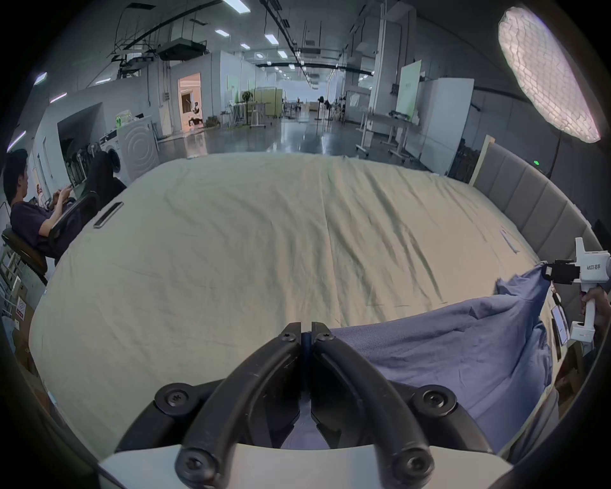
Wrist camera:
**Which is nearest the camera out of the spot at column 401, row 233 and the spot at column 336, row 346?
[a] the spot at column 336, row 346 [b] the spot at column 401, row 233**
a

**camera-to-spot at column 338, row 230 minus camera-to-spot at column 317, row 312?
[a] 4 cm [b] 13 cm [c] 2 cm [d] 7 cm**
b

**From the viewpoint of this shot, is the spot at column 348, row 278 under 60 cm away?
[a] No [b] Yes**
b

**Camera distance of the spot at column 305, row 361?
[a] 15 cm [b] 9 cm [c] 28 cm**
b

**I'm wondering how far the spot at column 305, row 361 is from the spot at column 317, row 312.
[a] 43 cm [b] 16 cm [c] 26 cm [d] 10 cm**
b

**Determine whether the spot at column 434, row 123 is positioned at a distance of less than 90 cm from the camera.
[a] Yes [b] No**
b

